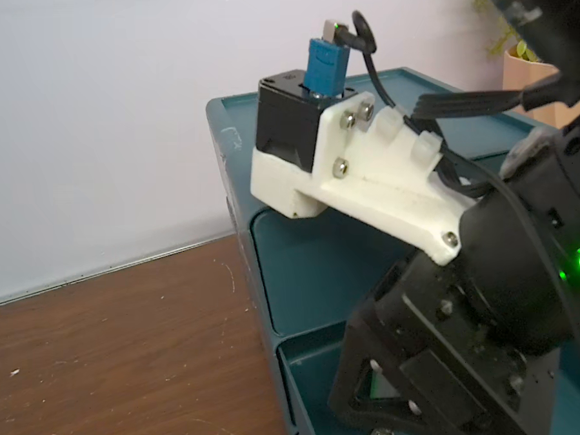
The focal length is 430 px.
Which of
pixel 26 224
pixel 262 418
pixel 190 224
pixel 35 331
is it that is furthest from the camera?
pixel 190 224

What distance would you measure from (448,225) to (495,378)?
4.9 centimetres

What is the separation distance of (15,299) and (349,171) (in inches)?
21.97

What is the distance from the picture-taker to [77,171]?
1.896 ft

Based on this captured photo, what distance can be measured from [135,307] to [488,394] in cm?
47.0

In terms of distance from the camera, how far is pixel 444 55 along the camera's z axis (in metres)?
0.679

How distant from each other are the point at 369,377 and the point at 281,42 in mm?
495

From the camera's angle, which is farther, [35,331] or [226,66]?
[226,66]

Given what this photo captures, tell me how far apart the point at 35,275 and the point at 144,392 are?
0.285 metres

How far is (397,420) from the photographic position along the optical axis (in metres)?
0.169

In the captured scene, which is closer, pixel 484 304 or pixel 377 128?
pixel 484 304

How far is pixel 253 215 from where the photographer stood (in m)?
0.219

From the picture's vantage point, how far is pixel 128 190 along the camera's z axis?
0.606 m

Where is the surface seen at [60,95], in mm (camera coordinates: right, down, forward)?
(-253, -125, 539)

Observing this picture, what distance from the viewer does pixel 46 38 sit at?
513 mm

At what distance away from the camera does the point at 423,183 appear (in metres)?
0.154

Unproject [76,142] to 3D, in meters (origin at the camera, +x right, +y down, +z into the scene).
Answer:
(-0.250, -0.080, 0.565)

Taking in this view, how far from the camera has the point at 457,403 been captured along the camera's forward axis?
0.429ft

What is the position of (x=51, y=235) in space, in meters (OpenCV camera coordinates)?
(-0.299, 0.026, 0.597)

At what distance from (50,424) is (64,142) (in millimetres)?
302

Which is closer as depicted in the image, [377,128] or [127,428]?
[377,128]

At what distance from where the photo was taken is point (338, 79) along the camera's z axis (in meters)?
0.164

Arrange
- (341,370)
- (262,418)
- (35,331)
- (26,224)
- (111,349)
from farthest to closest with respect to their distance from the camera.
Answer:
1. (26,224)
2. (35,331)
3. (111,349)
4. (262,418)
5. (341,370)
